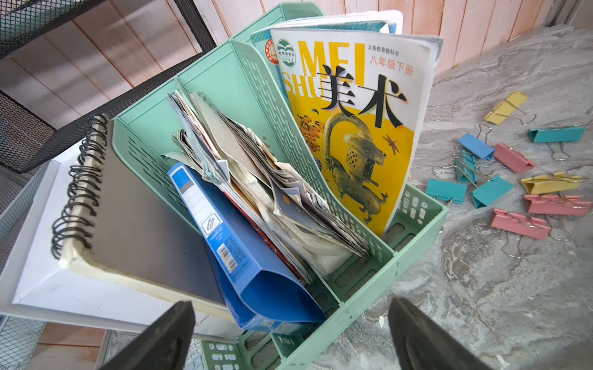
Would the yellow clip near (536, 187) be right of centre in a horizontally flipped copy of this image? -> no
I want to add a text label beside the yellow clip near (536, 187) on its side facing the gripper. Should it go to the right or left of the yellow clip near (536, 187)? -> left
